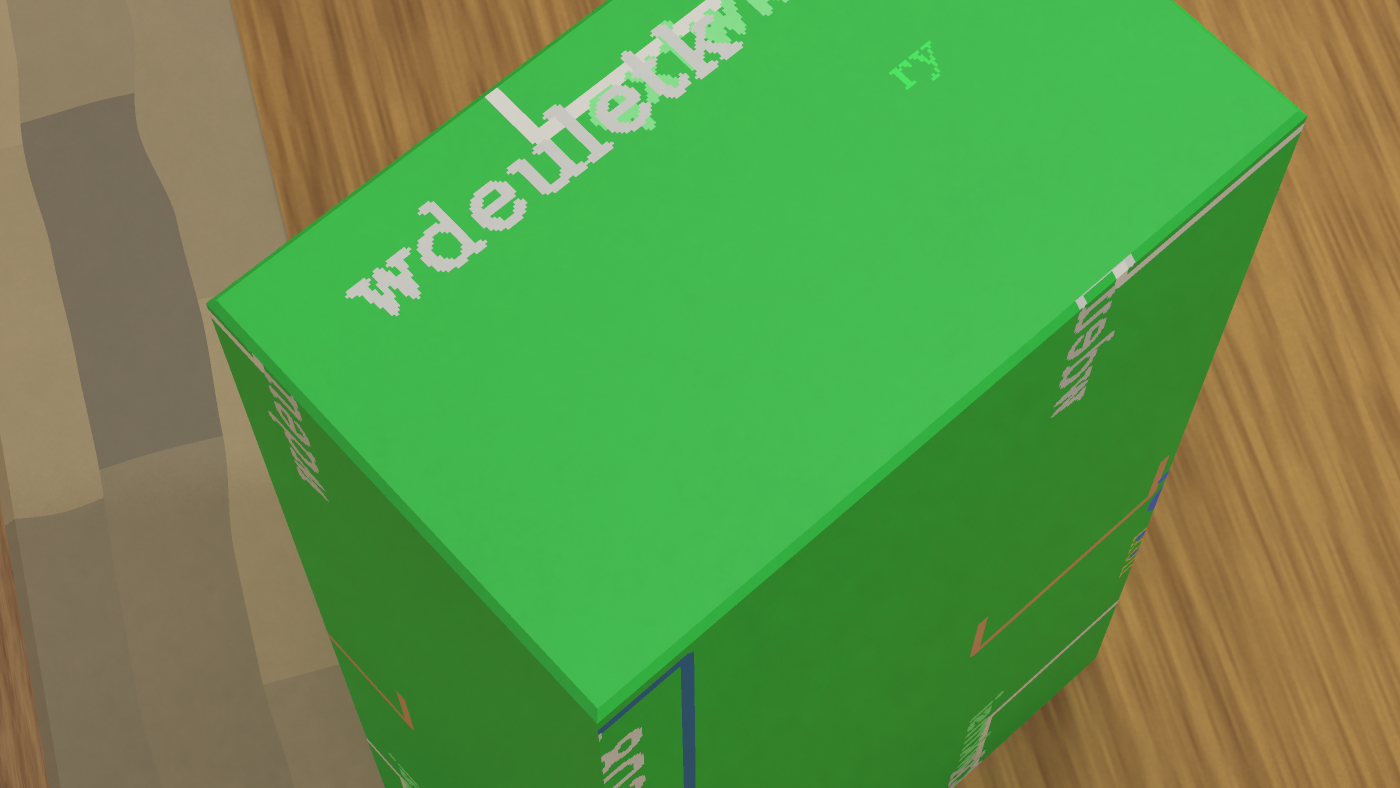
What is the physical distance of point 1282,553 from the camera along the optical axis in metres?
0.416

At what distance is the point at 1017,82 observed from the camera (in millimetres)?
265

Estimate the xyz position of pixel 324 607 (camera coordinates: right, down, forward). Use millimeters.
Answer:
(-45, 26, 326)

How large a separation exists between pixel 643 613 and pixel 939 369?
3.7 cm

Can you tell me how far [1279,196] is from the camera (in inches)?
17.45

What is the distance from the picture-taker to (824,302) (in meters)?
0.255

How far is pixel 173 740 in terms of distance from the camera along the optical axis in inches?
15.92

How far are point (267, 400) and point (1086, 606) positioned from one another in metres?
0.147

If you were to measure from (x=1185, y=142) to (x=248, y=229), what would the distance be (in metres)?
0.216

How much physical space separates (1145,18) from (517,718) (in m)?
0.094

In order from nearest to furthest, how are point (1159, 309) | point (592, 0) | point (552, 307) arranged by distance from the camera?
point (552, 307) → point (1159, 309) → point (592, 0)

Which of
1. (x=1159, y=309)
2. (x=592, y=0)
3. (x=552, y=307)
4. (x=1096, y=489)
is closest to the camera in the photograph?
(x=552, y=307)

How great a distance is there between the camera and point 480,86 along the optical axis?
452mm

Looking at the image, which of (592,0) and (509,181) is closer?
(509,181)

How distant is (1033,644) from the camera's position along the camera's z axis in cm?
36.3

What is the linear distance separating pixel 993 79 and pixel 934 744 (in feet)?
0.411

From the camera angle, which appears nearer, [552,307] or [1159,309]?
[552,307]

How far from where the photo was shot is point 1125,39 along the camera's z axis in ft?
0.878

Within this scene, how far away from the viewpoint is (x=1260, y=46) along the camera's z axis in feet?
1.494

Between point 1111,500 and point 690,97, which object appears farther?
point 1111,500

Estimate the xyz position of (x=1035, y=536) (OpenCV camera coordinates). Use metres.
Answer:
(0.039, 0.017, 0.314)

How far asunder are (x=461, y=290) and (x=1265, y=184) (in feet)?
0.270

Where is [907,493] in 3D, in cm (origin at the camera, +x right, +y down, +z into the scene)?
(2.0, 1.0, 25.8)
